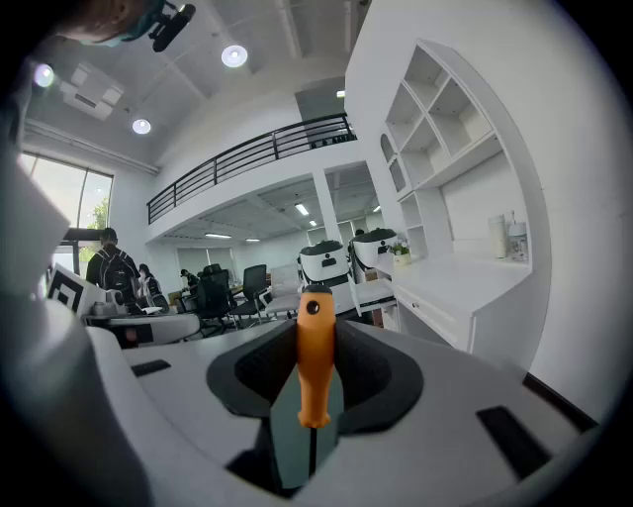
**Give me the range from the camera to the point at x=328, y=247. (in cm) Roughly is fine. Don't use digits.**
one hundred sixty-five centimetres

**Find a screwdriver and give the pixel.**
x=315, y=361

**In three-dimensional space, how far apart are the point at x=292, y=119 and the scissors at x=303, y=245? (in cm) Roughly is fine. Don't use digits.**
no scissors visible

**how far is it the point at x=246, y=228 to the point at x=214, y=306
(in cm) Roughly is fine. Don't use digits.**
three hundred seventy-one centimetres

